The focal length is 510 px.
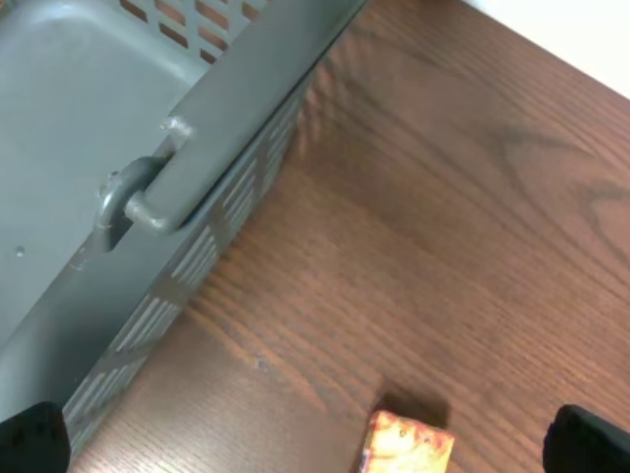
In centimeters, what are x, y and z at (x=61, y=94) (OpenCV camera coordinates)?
(-19.6, -11.0, 38.8)

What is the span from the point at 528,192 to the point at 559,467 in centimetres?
34.9

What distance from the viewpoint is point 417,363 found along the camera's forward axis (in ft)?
1.212

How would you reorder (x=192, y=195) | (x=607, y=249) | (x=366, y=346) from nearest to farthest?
(x=192, y=195)
(x=366, y=346)
(x=607, y=249)

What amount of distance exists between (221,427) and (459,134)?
0.291 m

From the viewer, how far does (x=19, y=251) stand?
35.7 cm

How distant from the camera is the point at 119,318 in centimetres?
15.7

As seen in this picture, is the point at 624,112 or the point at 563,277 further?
the point at 624,112

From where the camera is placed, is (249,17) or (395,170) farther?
(395,170)

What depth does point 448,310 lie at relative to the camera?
38.1 cm

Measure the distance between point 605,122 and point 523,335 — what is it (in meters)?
0.196

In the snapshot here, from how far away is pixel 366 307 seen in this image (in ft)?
1.233

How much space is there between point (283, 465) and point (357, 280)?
142 mm

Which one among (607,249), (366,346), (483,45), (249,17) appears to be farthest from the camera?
(483,45)

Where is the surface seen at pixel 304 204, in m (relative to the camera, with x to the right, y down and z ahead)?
(-0.009, -0.024, 0.390)

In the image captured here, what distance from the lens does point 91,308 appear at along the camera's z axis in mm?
156

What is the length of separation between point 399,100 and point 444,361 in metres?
0.210

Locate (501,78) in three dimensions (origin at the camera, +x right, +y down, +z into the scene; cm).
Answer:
(15.6, -13.2, 43.0)

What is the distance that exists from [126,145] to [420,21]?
0.867 feet

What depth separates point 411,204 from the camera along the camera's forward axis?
1.303 ft

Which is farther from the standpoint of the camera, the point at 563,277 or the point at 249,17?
the point at 563,277

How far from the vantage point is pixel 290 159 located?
398mm

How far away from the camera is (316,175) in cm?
39.7
